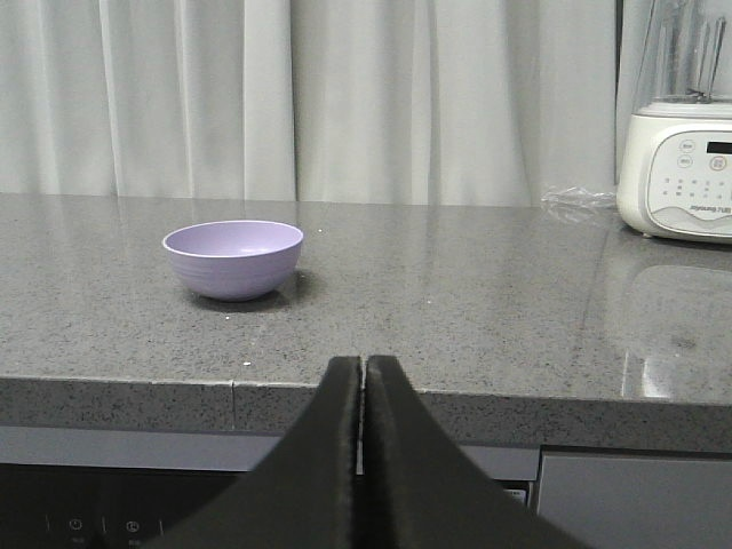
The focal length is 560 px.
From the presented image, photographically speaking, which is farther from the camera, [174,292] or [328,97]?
[328,97]

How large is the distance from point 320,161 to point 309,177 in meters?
0.035

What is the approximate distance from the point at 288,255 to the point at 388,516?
0.469m

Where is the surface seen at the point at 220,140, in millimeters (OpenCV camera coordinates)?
(-256, -207, 1004)

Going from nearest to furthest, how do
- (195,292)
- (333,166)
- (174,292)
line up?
(195,292) → (174,292) → (333,166)

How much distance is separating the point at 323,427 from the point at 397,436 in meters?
0.011

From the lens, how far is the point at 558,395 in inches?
15.65

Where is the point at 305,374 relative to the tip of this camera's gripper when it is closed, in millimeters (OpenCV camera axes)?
(-44, 56, 298)

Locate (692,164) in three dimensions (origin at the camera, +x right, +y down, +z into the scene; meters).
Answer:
(0.408, -0.117, 0.720)

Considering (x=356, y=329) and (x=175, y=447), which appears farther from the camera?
(x=356, y=329)

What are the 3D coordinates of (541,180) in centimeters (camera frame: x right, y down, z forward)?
(31.2, -13.8, 101.6)

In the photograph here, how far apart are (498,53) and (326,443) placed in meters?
0.951

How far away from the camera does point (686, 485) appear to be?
1.403ft

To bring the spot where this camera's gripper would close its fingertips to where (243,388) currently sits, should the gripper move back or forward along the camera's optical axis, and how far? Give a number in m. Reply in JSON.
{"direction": "forward", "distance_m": 0.286}

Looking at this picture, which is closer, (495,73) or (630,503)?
(630,503)

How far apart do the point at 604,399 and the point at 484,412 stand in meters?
0.082

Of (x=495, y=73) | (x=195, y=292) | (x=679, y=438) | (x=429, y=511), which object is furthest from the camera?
(x=495, y=73)

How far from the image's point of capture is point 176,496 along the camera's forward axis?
45.8 cm

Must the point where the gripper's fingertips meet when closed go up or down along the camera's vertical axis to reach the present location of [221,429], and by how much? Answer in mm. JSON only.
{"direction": "down", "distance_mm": 95}

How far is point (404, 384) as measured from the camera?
10.1 cm

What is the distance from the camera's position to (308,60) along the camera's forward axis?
0.974 m

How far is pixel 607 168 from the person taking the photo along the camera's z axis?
0.994 meters

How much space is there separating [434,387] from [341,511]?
1.140 feet

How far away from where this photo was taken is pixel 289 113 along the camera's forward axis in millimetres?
970

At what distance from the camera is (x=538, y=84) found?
3.213 feet

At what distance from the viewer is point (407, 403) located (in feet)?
0.315

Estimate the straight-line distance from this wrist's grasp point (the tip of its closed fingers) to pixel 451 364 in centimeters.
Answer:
32.8
